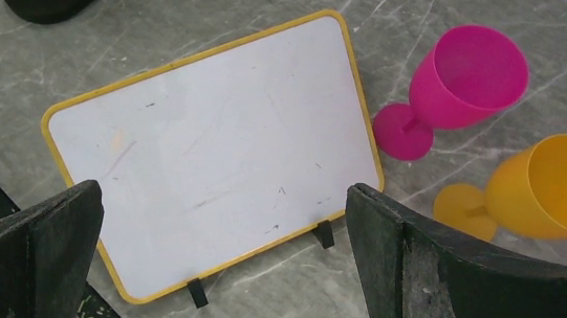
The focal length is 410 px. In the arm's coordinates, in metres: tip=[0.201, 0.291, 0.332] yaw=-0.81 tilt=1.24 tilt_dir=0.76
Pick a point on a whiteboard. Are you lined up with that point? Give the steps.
Whiteboard: pixel (221, 153)
Going straight down, the gripper lands at: (233, 254)
Error right in the image ≈ -0.012 m
Error up in the image ≈ 0.090 m
Image right, in the arm's axes = (cos(yaw), sin(yaw)) = (cos(-0.81), sin(-0.81)) = (0.689, -0.724)
Image up, in the arm's axes = (-sin(yaw), cos(yaw)) = (0.724, 0.689)
Move = error right × image right + error up × image up = -0.012 × (0.689, -0.724) + 0.090 × (0.724, 0.689) = (0.057, 0.071) m
Target = tip + move = (0.201, 0.291) + (0.057, 0.071) = (0.258, 0.362) m
Length of the move = √(0.057² + 0.071²) = 0.091 m
Lined up (within 0.02 m)? 0.091 ≥ 0.02, so no
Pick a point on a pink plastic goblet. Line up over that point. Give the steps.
Pink plastic goblet: pixel (473, 75)
Going straight down, the gripper lands at: (233, 254)
Error right in the image ≈ 0.232 m
Error up in the image ≈ 0.161 m
Image right, in the arm's axes = (cos(yaw), sin(yaw)) = (cos(-0.81), sin(-0.81)) = (0.689, -0.724)
Image up, in the arm's axes = (-sin(yaw), cos(yaw)) = (0.724, 0.689)
Move = error right × image right + error up × image up = 0.232 × (0.689, -0.724) + 0.161 × (0.724, 0.689) = (0.276, -0.057) m
Target = tip + move = (0.201, 0.291) + (0.276, -0.057) = (0.477, 0.234) m
Length of the move = √(0.276² + (-0.057)²) = 0.282 m
Lined up already (within 0.02 m)? 0.282 ≥ 0.02, so no
